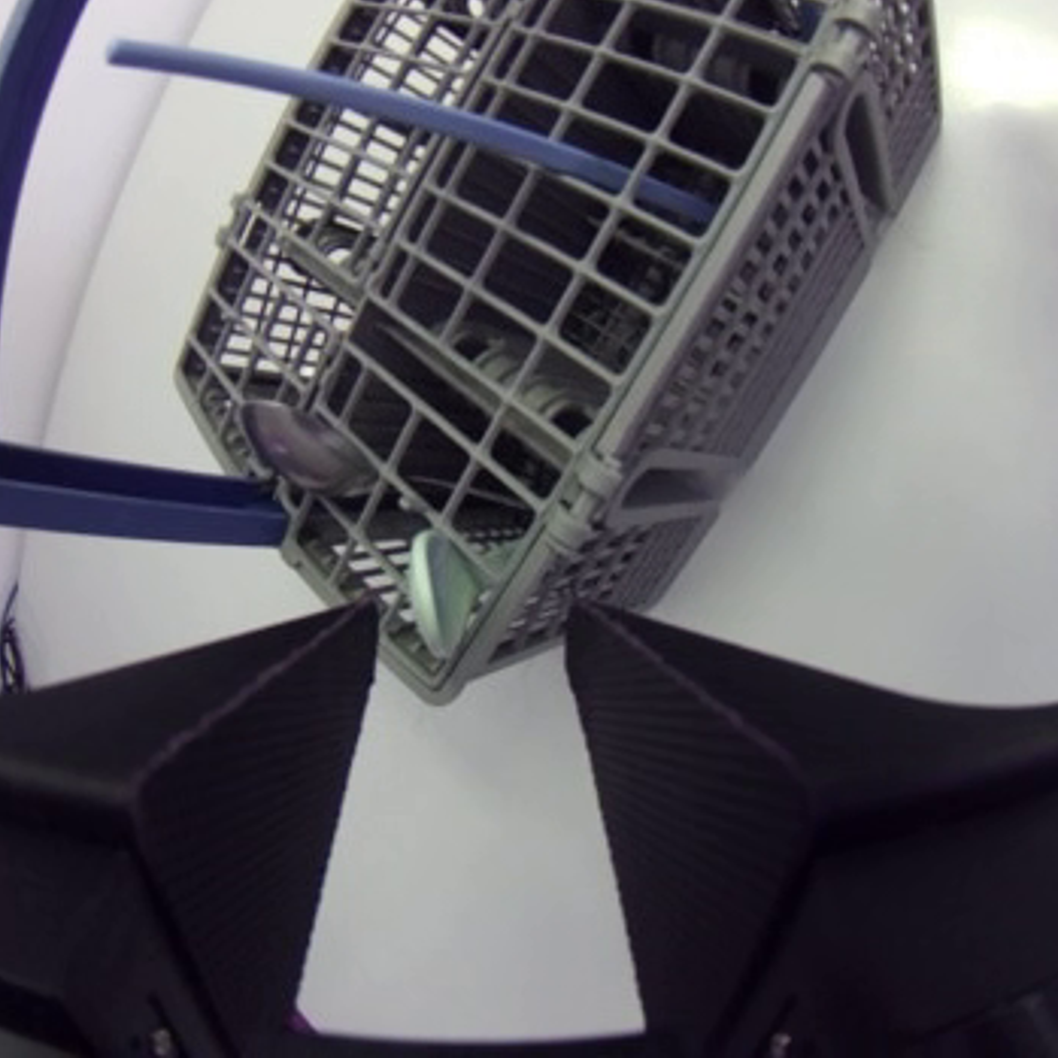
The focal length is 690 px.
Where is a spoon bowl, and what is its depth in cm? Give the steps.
Pixel: (441, 580)
Endpoints: (444, 538), (444, 659)
Apparent size = 659 - 538 = 121 px
Physical size: about 2.6 cm
Distance from the camera = focal length * physical size / apparent size = 690 * 2.6 / 121 = 14.8 cm
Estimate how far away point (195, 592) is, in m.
0.423
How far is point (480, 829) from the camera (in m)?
0.278
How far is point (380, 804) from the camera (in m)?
0.315
